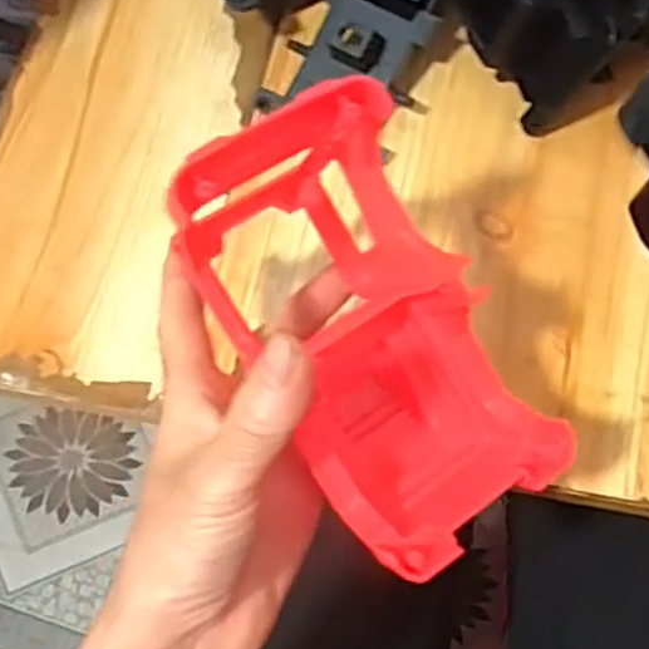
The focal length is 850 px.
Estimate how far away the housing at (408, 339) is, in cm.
30.0
